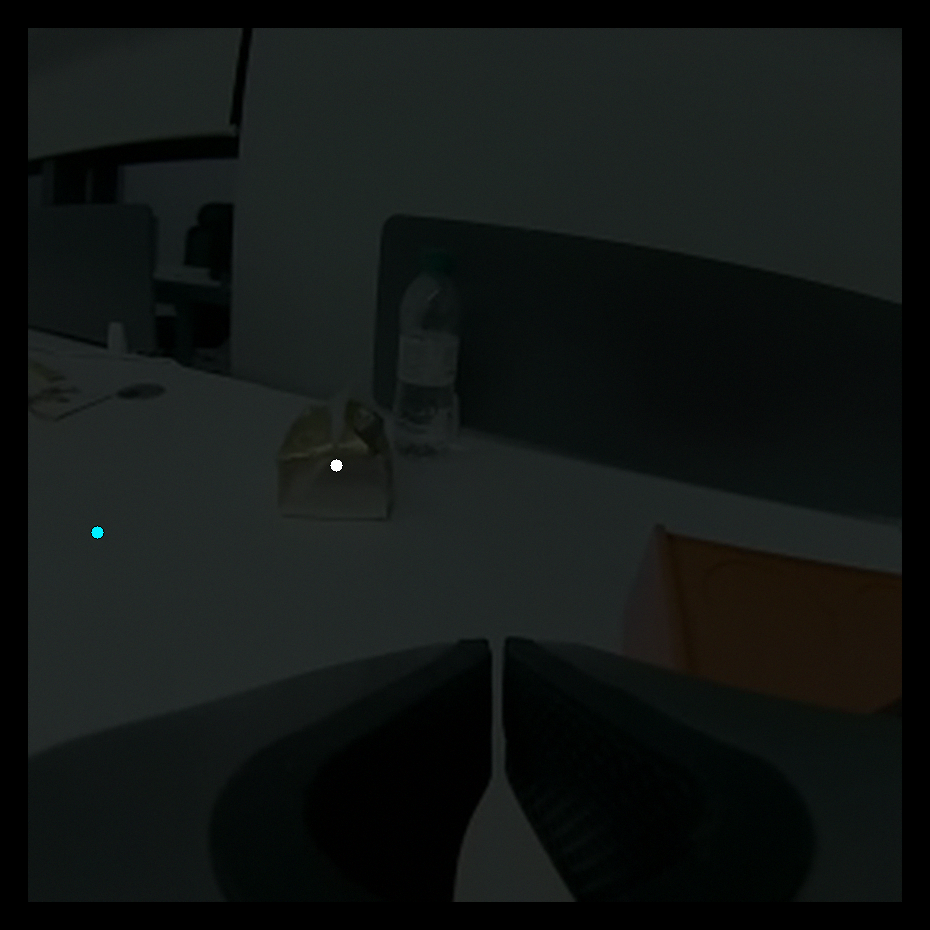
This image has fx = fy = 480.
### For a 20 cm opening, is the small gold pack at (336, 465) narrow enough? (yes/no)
yes

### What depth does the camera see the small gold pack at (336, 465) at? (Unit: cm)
38.0 cm

